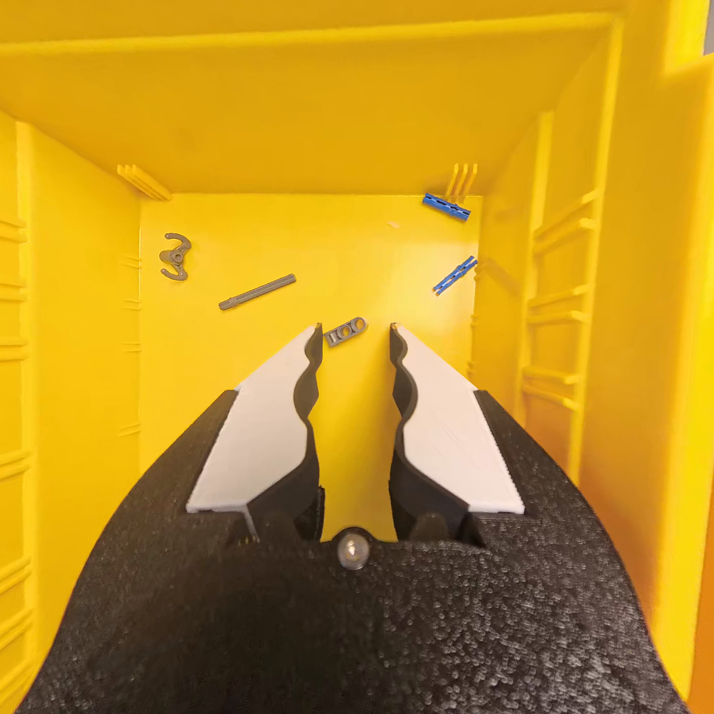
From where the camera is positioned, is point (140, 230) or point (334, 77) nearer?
point (334, 77)

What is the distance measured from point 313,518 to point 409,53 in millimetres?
196

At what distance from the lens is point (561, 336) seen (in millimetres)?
85

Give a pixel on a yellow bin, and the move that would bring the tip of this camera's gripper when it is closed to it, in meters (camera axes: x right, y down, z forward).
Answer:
(270, 135), offset (-0.034, -0.073, -0.035)

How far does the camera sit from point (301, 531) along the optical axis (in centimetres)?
16.3

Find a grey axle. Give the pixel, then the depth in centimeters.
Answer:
(257, 291), 15.6 centimeters

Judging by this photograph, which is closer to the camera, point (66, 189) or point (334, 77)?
point (334, 77)

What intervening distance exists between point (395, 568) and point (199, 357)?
0.507 feet

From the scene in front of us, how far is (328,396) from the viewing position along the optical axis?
0.528 feet

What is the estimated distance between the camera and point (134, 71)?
94mm

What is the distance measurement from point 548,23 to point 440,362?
0.093 metres

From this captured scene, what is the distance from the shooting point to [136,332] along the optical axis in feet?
0.548

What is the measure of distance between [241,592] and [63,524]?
156mm

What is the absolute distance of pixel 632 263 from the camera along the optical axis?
64 mm

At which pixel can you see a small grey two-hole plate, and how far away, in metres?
[346,331], 0.157 metres

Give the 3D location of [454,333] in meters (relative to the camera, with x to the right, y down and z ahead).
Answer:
(0.050, -0.012, 0.153)

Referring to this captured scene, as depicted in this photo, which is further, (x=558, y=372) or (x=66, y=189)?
(x=66, y=189)

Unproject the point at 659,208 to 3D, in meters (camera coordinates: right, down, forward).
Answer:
(0.058, -0.029, 0.058)

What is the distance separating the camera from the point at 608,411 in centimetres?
6.9

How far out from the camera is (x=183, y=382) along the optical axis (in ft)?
0.554
